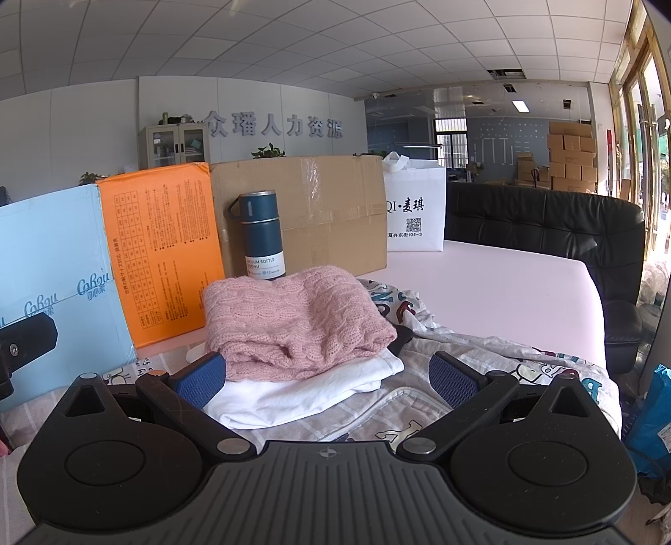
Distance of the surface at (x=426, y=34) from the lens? The camera sees the surface at (x=426, y=34) at a depth of 2.71 meters.
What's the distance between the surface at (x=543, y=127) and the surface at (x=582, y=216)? In the real scene, the surface at (x=543, y=127) and the surface at (x=582, y=216) are separated by 5.67 meters, point to point.
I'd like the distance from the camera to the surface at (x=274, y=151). The surface at (x=274, y=151) appears at a camera distance of 2.96 meters.
